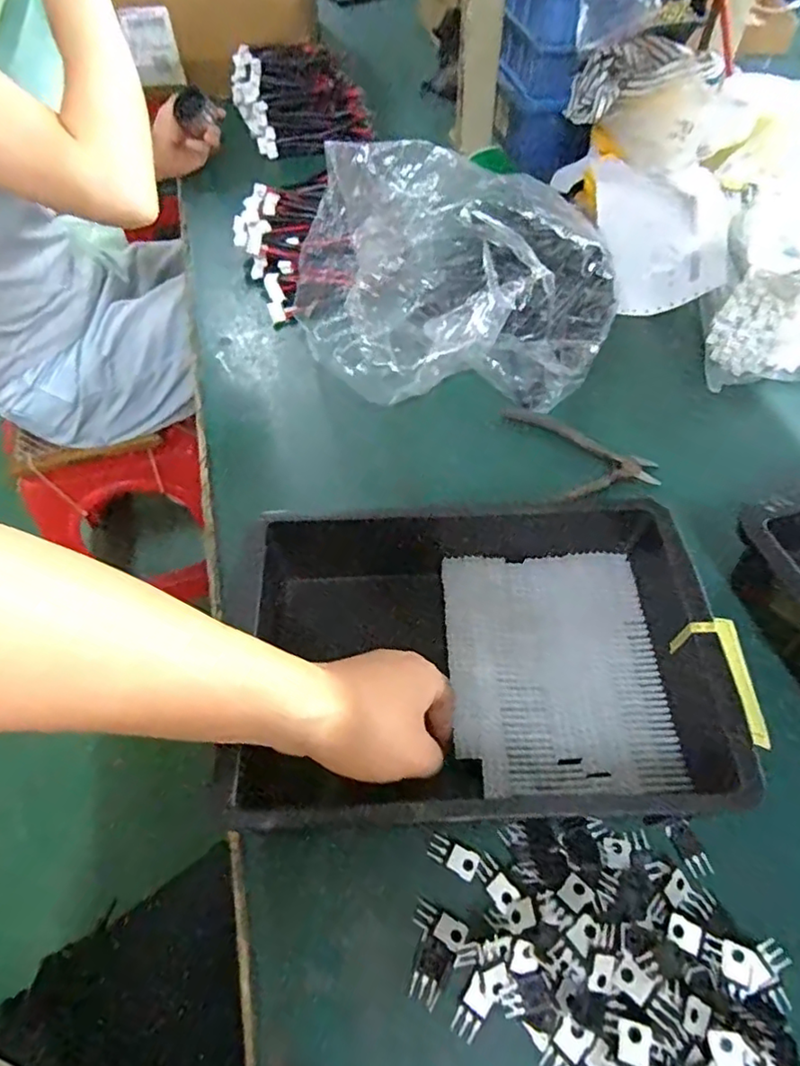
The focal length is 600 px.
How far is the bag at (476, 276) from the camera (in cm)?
59.9
